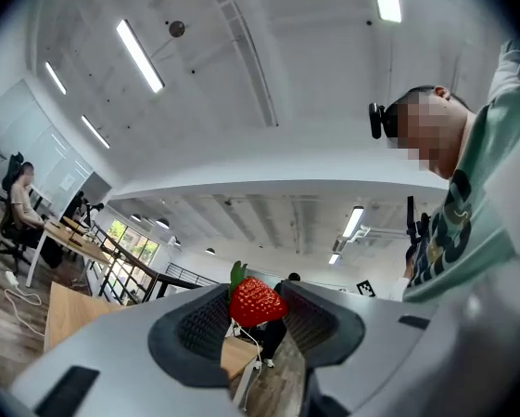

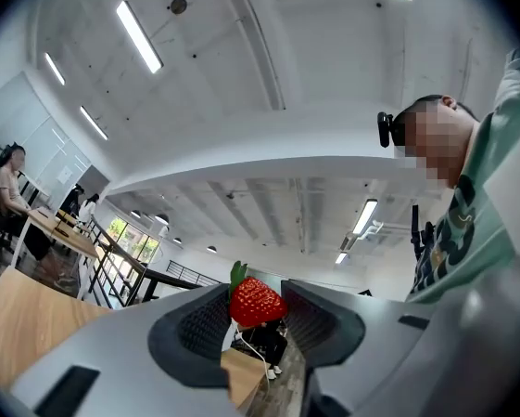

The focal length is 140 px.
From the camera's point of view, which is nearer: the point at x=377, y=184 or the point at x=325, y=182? Closer: the point at x=377, y=184
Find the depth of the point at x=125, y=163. 3.63 m or so.
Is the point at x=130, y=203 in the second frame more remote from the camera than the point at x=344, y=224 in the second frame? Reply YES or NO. YES.
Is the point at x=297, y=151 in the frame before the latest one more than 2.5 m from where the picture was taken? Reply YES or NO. NO.
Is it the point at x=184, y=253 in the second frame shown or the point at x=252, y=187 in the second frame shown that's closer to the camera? The nearer one is the point at x=252, y=187 in the second frame shown.
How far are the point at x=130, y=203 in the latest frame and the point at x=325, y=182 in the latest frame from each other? About 8.47 m, straight-line.
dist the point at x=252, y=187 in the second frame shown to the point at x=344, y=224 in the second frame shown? 2.81 m or so.
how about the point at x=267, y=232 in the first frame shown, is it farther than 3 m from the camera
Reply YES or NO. YES.
